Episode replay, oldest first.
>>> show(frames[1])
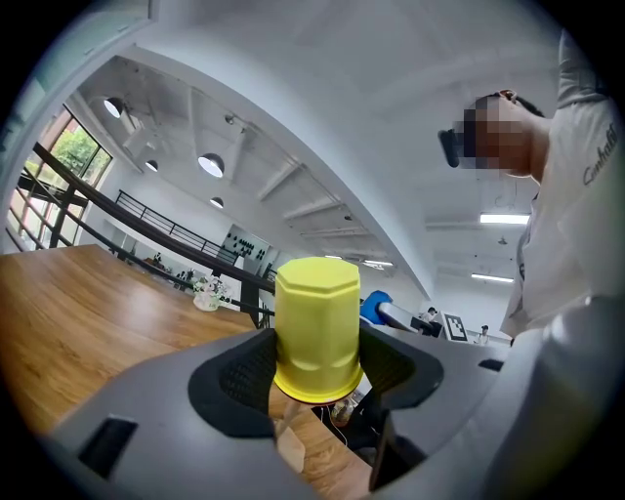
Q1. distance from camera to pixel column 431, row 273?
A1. Around 12.5 feet

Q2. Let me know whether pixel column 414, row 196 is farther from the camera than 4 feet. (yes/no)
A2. Yes

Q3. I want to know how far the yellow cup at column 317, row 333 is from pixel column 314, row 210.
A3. Around 16.5 feet

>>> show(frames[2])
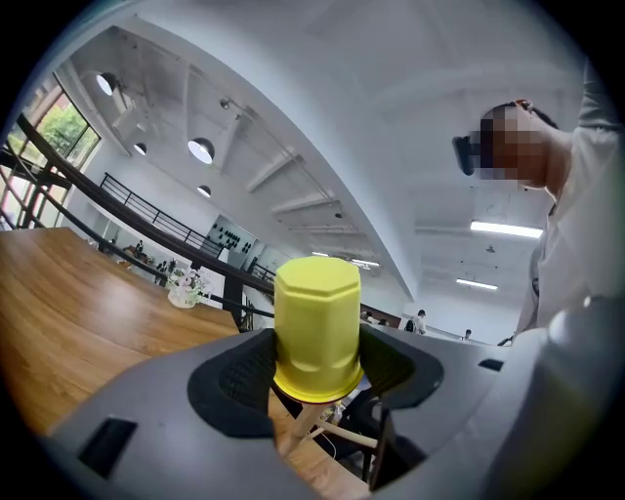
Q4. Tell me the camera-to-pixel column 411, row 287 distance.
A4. Around 12.4 feet

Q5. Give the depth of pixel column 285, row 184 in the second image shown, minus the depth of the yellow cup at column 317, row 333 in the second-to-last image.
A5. 14.7 feet

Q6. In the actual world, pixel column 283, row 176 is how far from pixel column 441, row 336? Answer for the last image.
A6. Around 23.2 feet

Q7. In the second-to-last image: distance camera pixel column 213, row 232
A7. Around 18.7 feet

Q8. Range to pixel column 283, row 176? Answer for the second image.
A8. Around 13.9 feet

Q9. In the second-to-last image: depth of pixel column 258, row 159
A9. Around 12.5 feet

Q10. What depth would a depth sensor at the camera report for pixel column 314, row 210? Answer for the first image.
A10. Around 16.0 feet

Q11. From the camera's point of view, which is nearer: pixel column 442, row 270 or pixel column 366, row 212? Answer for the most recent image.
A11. Pixel column 366, row 212

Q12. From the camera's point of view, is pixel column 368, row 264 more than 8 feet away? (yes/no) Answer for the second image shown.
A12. Yes

